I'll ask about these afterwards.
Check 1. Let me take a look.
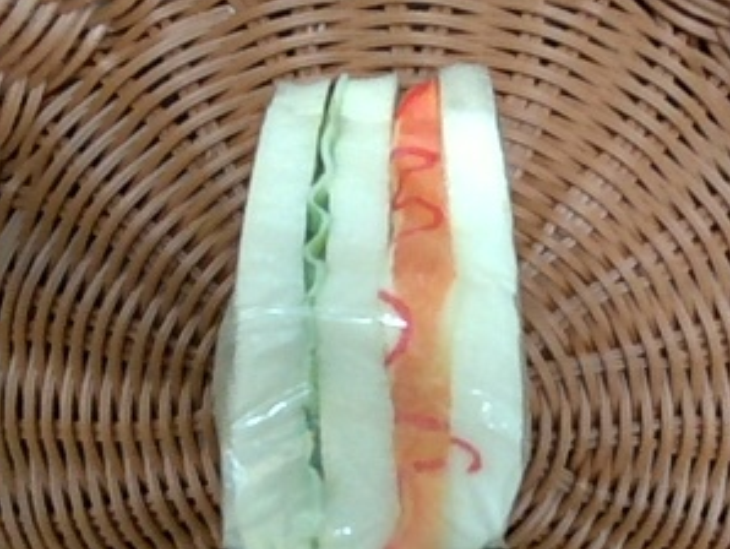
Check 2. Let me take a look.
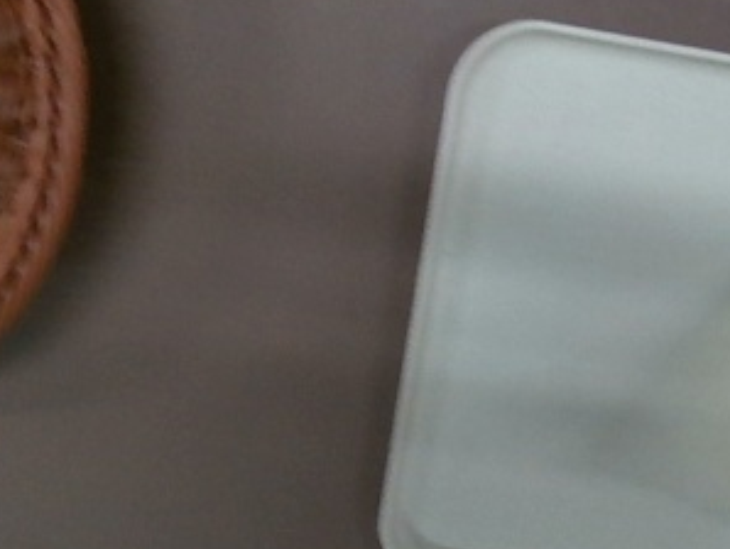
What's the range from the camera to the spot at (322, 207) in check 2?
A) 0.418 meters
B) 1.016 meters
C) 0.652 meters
A)
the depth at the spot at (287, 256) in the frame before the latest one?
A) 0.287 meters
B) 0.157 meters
B)
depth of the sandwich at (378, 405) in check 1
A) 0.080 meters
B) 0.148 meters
B)
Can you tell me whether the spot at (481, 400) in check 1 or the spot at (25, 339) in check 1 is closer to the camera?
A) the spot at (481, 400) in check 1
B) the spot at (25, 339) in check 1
A)
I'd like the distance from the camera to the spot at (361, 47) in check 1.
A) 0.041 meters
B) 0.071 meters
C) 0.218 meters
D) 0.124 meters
C)
